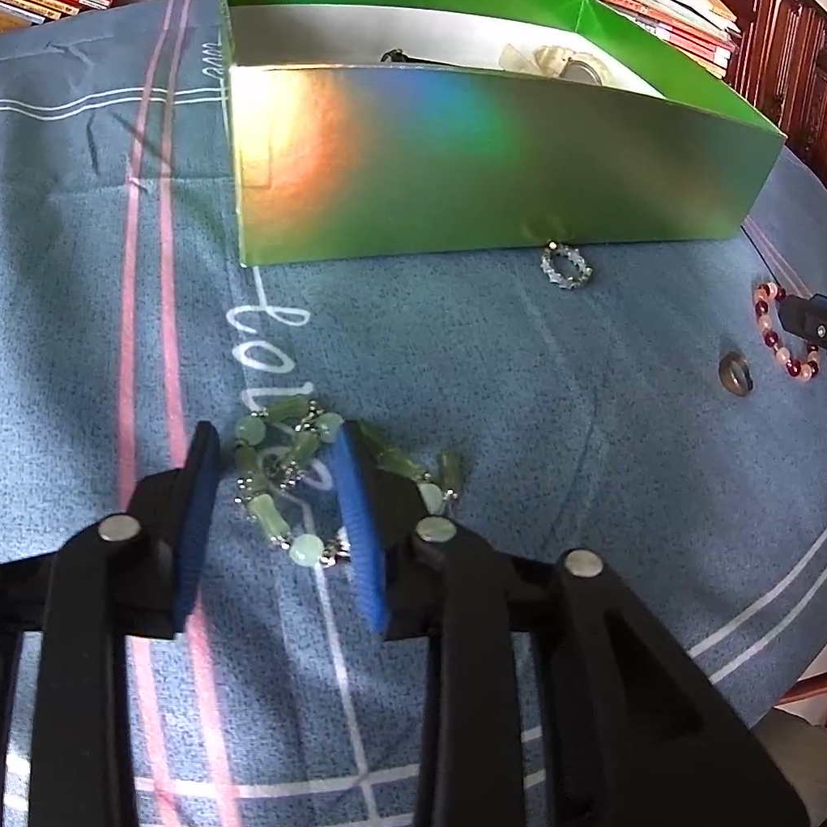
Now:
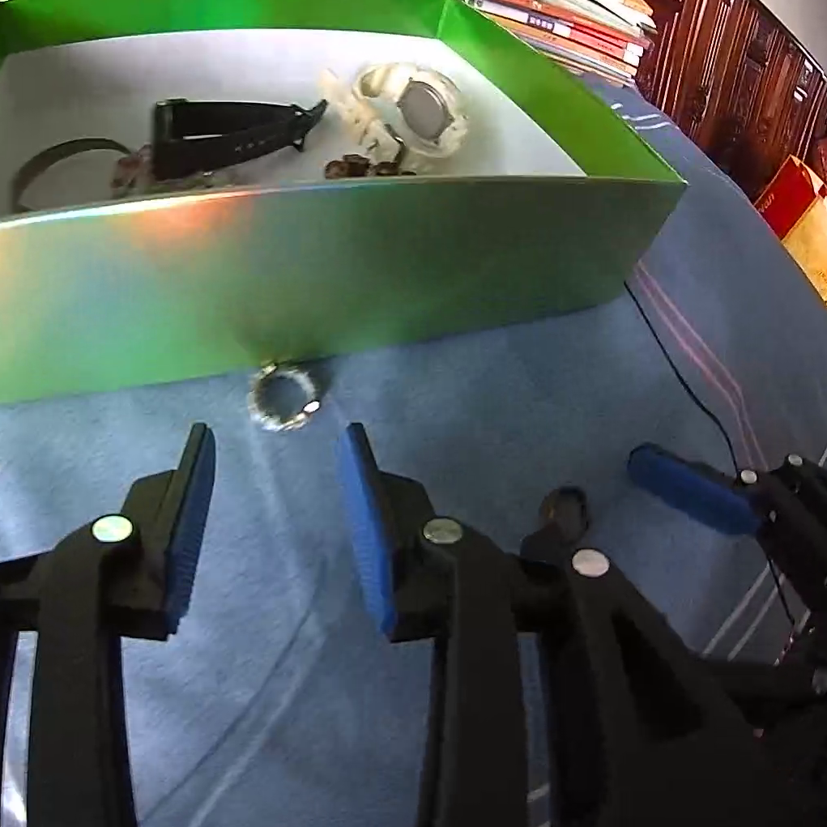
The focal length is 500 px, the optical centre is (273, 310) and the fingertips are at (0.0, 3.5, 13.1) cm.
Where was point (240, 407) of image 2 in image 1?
[511, 273]
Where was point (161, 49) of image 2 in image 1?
[358, 20]
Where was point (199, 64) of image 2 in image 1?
[390, 36]
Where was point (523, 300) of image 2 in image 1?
[681, 223]
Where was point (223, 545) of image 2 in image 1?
[522, 370]
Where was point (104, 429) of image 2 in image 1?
[405, 283]
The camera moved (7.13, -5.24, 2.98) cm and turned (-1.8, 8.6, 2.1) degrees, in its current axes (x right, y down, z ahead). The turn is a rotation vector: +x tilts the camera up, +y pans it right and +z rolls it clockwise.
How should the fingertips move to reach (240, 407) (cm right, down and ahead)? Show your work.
In image 1: (511, 273)
Lens distortion: too large to triangulate
Estimated depth ≈ 15.3 cm
Right of the camera = (x - centre x) * depth / focal length = (240 - 273) * 15.3 / 500 = -1.0 cm
Down from the camera = (y - centre y) * depth / focal length = (407 - 310) * 15.3 / 500 = 3.0 cm
From the fingertips = (right, down, depth) - fingertips = (-1.0, 3.0, 15.3) - (0.0, 3.5, 13.1) = (-1.0, -0.5, 2.2) cm
Would closing now pinch that exact spot? no
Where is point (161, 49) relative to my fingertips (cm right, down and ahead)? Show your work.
In image 1: (358, 20)
Lens distortion: too large to triangulate
Estimated depth ≈ 25.1 cm
Right of the camera ≈ -6.3 cm
Down from the camera ≈ -14.8 cm
From the fingertips = (right, down, depth) - fingertips = (-6.3, -14.8, 25.1) - (0.0, 3.5, 13.1) = (-6.3, -18.3, 12.0) cm
Would closing now pinch that exact spot? no
